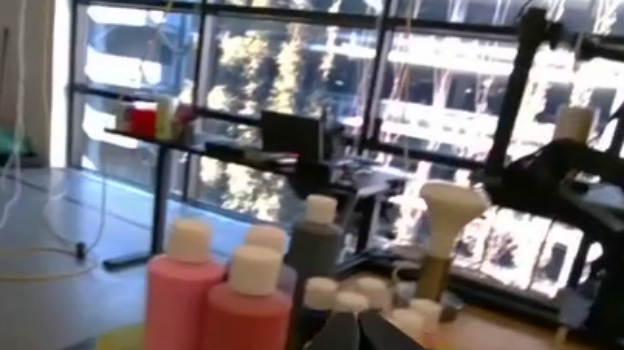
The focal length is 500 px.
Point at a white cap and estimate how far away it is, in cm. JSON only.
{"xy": [256, 264], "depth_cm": 29.3}
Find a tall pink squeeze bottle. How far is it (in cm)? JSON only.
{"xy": [183, 270], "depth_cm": 31.4}
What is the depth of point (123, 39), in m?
4.25
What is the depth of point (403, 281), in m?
0.79
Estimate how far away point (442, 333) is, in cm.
63.6
